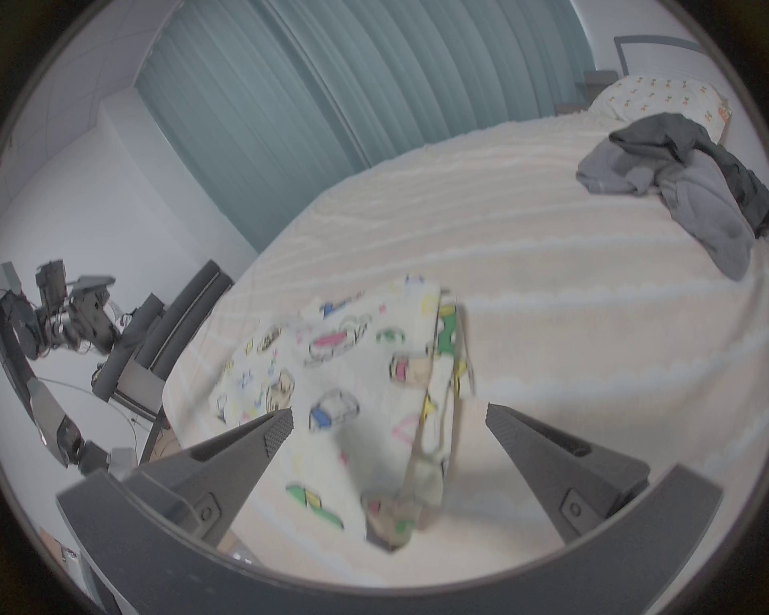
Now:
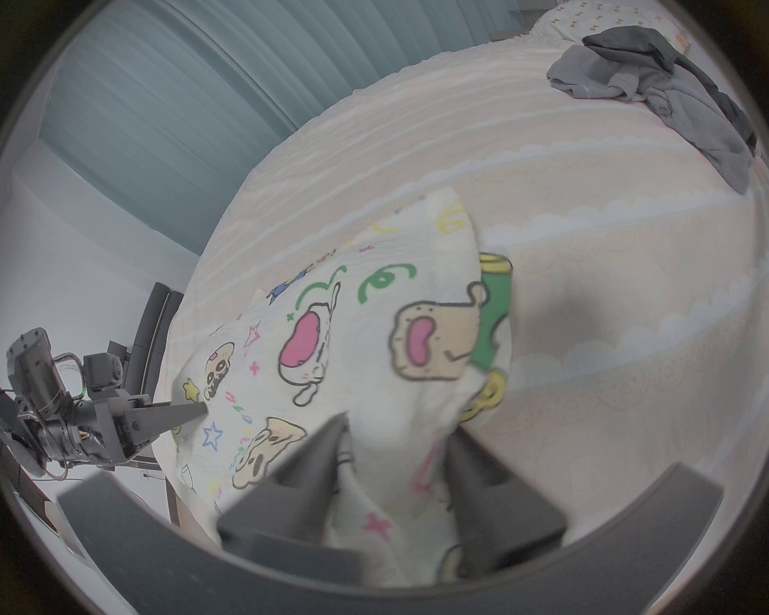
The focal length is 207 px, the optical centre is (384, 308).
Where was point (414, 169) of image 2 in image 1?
[442, 243]
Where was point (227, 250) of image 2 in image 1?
[291, 257]
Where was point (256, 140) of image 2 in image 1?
[332, 166]
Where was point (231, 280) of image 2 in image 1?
[291, 283]
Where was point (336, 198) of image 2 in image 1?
[386, 248]
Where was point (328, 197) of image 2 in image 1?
[381, 245]
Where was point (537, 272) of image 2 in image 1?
[488, 328]
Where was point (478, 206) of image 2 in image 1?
[471, 280]
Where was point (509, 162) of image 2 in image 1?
[505, 251]
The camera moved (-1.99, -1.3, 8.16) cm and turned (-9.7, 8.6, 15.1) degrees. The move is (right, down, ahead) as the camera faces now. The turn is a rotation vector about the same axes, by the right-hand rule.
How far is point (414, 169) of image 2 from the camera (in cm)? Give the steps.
Same point in image 1: (442, 243)
Lens distortion: too large to triangulate
Depth by eye ≈ 17.6 cm
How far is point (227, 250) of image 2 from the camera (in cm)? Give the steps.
Same point in image 1: (291, 257)
Lens distortion: too large to triangulate
Depth by eye ≈ 40.9 cm
